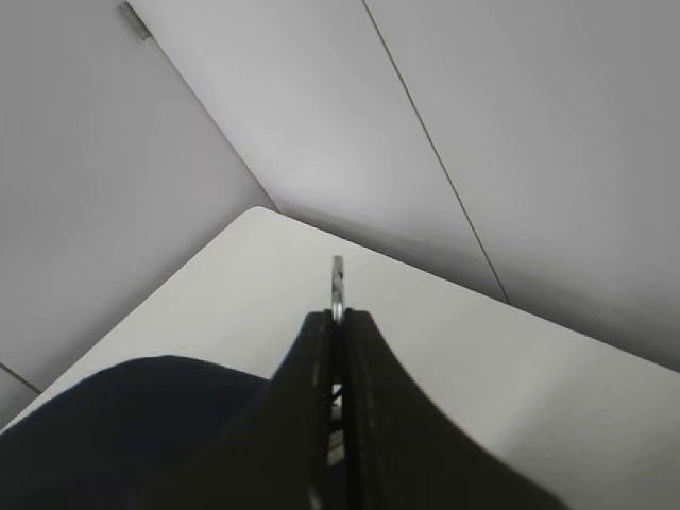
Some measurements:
The estimated depth of the spot at pixel (490,99) from the camera is 28.3 cm.
The estimated depth of the spot at pixel (478,478) from the camera is 6.1 cm.
The estimated depth of the spot at pixel (626,397) from the camera is 27.3 cm.
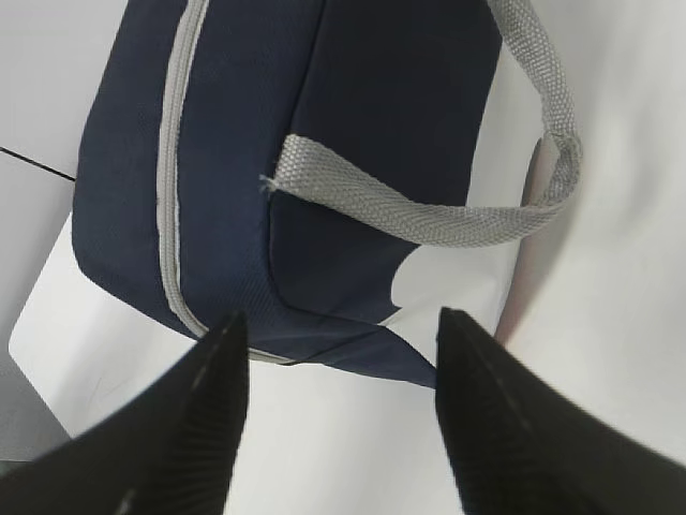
The estimated depth of the spot at pixel (62,30) from the camera is 70.1 cm.
The estimated depth of the spot at pixel (585,167) from the camera is 31.7 cm.
The estimated depth of the spot at pixel (605,319) from the camera is 28.5 cm.
